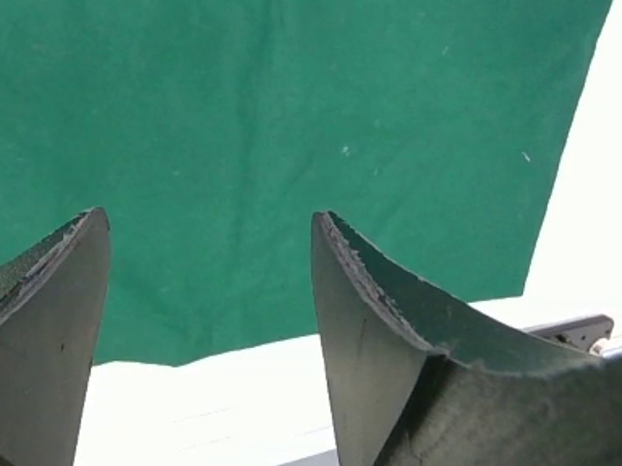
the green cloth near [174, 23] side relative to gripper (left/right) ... Left
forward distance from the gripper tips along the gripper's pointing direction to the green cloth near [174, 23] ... 19.4cm
